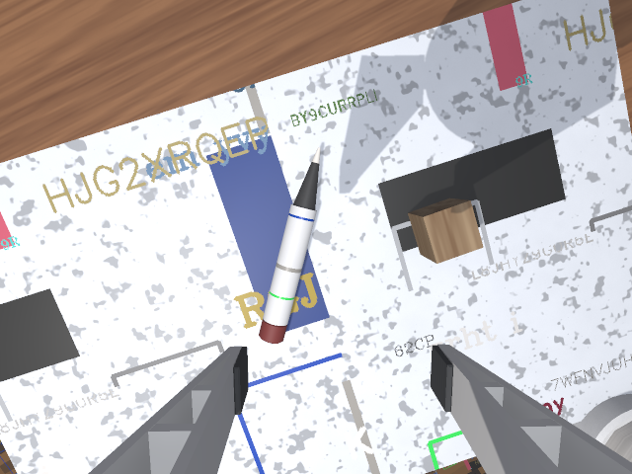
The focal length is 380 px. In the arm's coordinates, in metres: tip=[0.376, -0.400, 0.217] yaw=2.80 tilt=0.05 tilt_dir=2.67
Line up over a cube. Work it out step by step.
Cube: at (445, 229)
Where the gripper would land: (313, 267)
Gap right in the image ≈ 0.084 m
Gap up in the image ≈ 0.031 m
Image right, in the arm's axes = (cos(yaw), sin(yaw)) = (cos(2.80), sin(2.80)) = (-0.942, 0.335)
Image up, in the arm's axes = (-sin(yaw), cos(yaw)) = (-0.335, -0.942)
Move = gap right × image right + gap up × image up = 0.084 × (-0.942, 0.335) + 0.031 × (-0.335, -0.942) = (-0.090, -0.001) m
Goal = tip + move = (0.376, -0.400) + (-0.090, -0.001) = (0.286, -0.401) m
Distance to move = √((-0.090)² + (-0.001)²) = 0.090 m
Lined up already (within 0.02 m)? 0.090 ≥ 0.02, so no
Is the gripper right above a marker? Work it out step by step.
Marker: at (290, 258)
Where the gripper would land: (313, 267)
Gap right in the image ≈ -0.015 m
Gap up in the image ≈ 0.010 m
Image right, in the arm's axes = (cos(yaw), sin(yaw)) = (cos(2.80), sin(2.80)) = (-0.942, 0.335)
Image up, in the arm's axes = (-sin(yaw), cos(yaw)) = (-0.335, -0.942)
Move = gap right × image right + gap up × image up = -0.015 × (-0.942, 0.335) + 0.010 × (-0.335, -0.942) = (0.011, -0.014) m
Goal = tip + move = (0.376, -0.400) + (0.011, -0.014) = (0.387, -0.414) m
Distance to move = √(0.011² + (-0.014)²) = 0.018 m
Lined up (within 0.02 m)? 0.018 < 0.02, so yes
